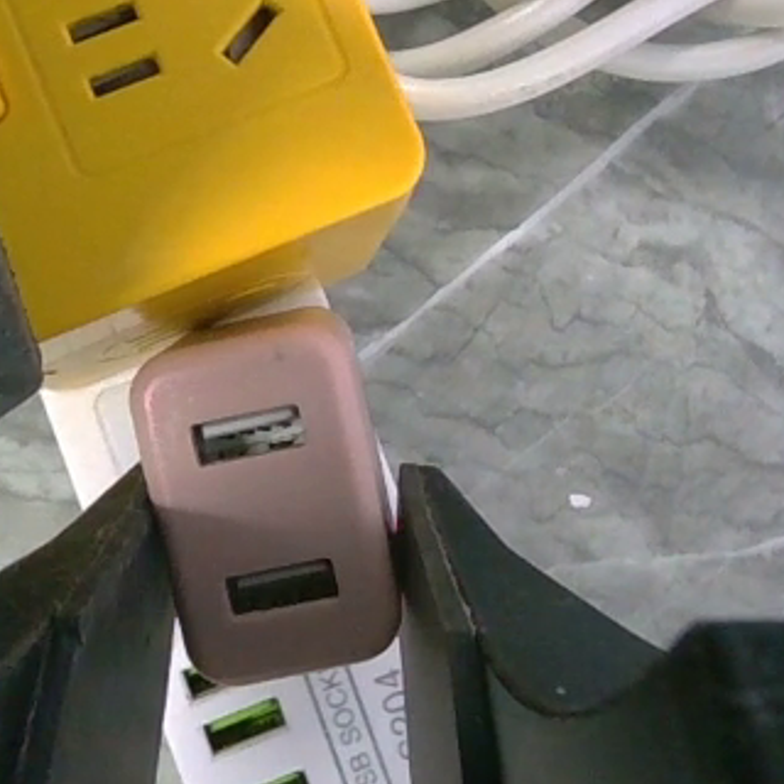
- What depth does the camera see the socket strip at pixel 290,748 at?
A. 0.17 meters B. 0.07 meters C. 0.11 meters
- A
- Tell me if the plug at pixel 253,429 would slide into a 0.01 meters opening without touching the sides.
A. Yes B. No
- B
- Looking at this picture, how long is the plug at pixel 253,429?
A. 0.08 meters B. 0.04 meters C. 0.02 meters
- B
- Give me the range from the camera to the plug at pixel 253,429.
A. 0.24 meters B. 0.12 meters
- B
